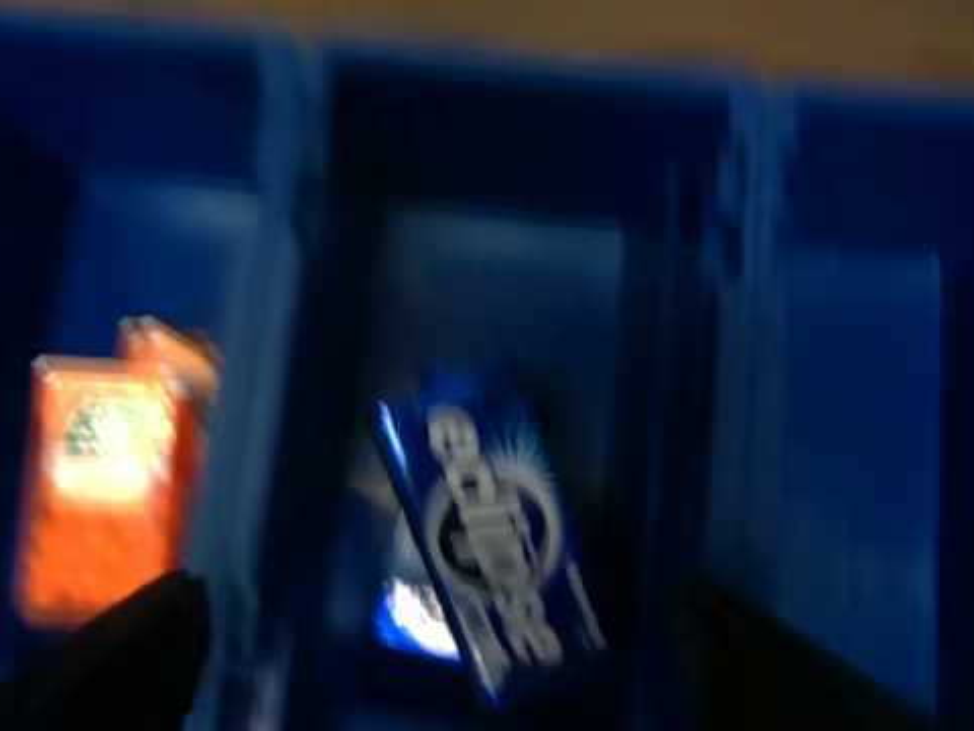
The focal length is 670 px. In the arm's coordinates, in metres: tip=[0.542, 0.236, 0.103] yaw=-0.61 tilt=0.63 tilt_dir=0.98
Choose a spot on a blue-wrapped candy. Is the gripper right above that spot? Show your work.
Blue-wrapped candy: at (483, 537)
Where the gripper would land: (456, 535)
Gap right in the picture ≈ 0.006 m
Gap up in the picture ≈ 0.000 m
Picture right, in the arm's axes = (cos(yaw), sin(yaw)) = (cos(-0.61), sin(-0.61)) = (0.820, -0.573)
Picture up, in the arm's axes = (-sin(yaw), cos(yaw)) = (0.573, 0.820)
Move = gap right × picture right + gap up × picture up = 0.006 × (0.820, -0.573) + 0.000 × (0.573, 0.820) = (0.005, -0.003) m
Goal = tip + move = (0.542, 0.236) + (0.005, -0.003) = (0.547, 0.233) m
Length of the move = √(0.005² + (-0.003)²) = 0.006 m
Lined up (within 0.02 m)? 0.006 < 0.02, so yes
